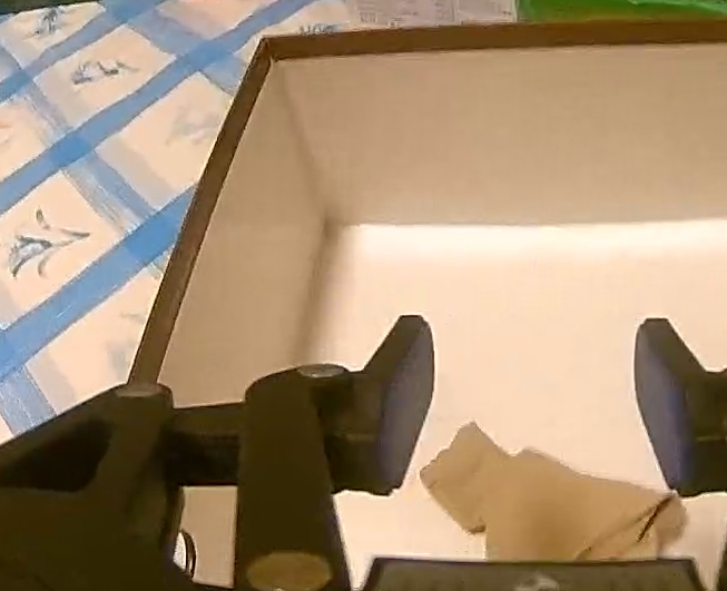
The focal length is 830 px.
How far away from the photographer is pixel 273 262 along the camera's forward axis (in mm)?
344

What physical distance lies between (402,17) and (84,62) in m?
0.239

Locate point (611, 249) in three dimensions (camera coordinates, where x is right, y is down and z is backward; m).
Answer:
(0.114, -0.020, -0.373)

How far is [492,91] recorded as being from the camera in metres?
0.330

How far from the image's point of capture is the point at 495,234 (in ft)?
1.294

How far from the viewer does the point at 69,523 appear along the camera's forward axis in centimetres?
7.3

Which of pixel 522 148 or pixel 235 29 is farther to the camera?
pixel 235 29

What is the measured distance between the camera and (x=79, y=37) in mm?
589

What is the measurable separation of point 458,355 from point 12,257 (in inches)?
10.40

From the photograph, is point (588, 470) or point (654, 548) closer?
point (654, 548)

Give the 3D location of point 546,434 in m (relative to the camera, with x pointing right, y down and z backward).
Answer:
(0.071, 0.057, -0.327)

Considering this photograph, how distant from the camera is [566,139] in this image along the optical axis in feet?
1.126

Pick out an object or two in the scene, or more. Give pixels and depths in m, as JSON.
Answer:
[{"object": "open white-lined box", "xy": [220, 197], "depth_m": 0.294}, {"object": "beige cloth", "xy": [556, 502], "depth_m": 0.289}]

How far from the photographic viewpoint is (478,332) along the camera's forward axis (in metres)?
0.365

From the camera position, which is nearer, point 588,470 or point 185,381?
point 185,381

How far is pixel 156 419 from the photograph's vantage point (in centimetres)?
9.6

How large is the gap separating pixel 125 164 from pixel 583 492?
1.083 ft

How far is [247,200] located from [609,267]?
0.166m
